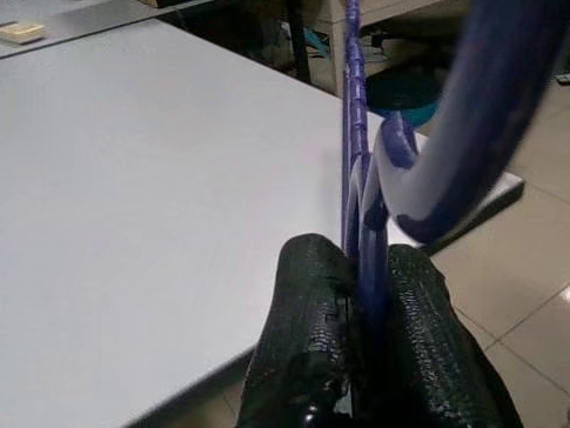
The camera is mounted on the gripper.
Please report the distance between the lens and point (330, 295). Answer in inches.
2.7 inches.
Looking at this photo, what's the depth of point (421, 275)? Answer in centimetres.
7.3 centimetres.
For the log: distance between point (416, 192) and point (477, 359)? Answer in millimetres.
24 millimetres.
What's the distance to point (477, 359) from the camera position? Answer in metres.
0.061 metres.
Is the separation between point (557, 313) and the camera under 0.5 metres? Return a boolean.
False
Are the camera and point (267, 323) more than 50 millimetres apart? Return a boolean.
True
